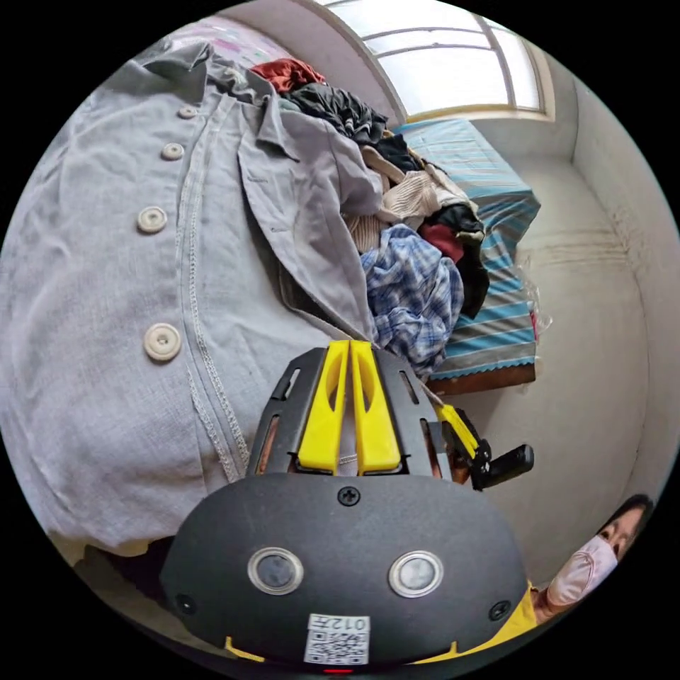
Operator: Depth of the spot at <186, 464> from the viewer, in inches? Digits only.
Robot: 3.7
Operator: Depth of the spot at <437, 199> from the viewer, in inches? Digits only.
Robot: 21.7
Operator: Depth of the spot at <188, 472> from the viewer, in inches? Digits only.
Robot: 3.7
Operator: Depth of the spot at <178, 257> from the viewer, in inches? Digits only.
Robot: 4.4
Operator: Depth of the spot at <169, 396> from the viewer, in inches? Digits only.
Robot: 3.7
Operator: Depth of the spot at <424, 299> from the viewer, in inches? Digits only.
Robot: 19.1
